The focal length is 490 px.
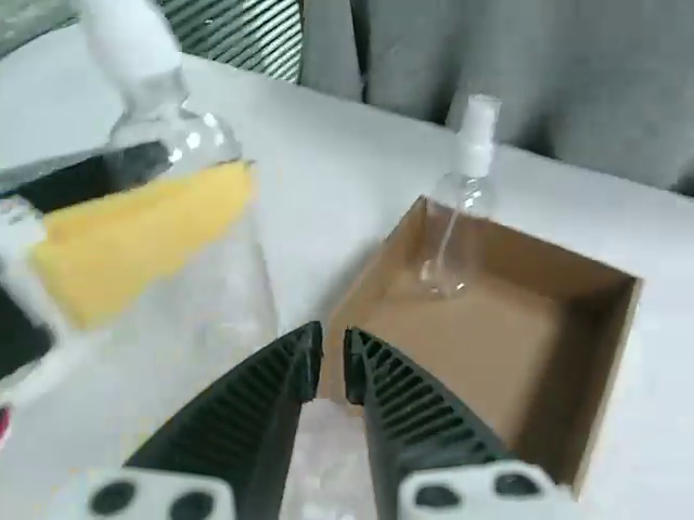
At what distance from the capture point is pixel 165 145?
144 millimetres

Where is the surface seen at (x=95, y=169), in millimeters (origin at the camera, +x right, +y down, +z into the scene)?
(-90, -31, 168)

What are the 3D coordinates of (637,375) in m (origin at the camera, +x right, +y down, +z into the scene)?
(0.188, 0.078, 0.330)

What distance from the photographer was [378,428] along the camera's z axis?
0.312 feet

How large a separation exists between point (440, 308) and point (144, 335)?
0.208 meters

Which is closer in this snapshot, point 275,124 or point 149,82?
point 149,82

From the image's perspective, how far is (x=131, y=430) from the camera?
0.299m

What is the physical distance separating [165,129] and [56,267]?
0.169 feet

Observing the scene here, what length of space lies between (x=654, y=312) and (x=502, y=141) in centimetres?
20.9

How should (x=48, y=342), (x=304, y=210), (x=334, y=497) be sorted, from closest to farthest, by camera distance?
(x=48, y=342), (x=334, y=497), (x=304, y=210)

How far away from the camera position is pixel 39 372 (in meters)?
0.114

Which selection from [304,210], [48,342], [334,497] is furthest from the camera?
[304,210]

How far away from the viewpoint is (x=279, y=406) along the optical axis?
0.329ft

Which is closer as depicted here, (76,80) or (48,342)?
(48,342)

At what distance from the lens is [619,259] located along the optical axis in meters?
0.385

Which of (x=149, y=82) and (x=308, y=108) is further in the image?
(x=308, y=108)

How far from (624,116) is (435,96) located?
16.6 cm

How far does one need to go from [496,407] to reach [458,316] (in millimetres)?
68

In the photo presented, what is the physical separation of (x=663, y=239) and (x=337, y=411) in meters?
0.300

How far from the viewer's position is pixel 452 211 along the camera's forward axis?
12.49 inches

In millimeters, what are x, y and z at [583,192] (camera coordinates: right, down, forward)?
(198, -59, 428)

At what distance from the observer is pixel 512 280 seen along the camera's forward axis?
363 mm

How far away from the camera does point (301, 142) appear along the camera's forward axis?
469 mm
